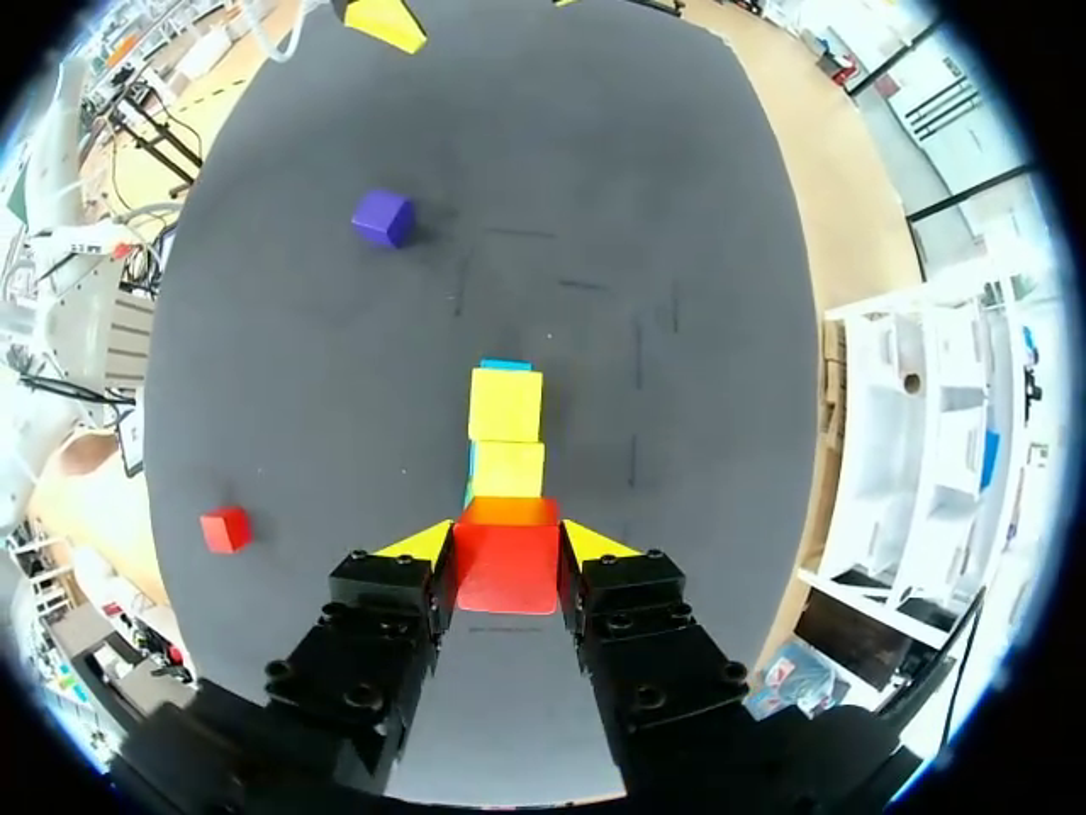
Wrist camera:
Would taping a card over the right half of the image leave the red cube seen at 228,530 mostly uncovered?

Yes.

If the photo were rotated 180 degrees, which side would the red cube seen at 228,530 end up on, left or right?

Right.

